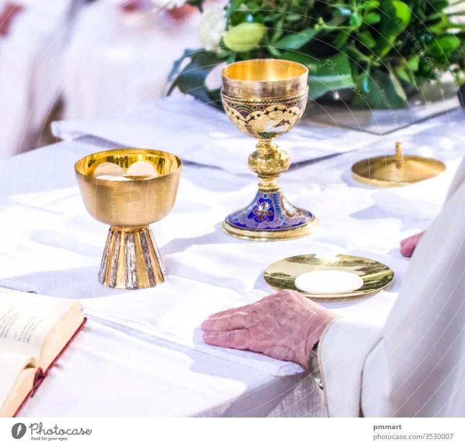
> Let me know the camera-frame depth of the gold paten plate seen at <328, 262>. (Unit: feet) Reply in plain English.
Along the camera's viewing axis, the gold paten plate seen at <328, 262> is 4 ft out.
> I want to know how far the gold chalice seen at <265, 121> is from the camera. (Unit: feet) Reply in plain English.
The distance between the lens and the gold chalice seen at <265, 121> is 5 ft.
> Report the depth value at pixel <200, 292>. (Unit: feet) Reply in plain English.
The distance between the lens and pixel <200, 292> is 4 ft.
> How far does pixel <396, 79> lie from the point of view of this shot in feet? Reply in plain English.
Judging by eye, pixel <396, 79> is 7 ft from the camera.
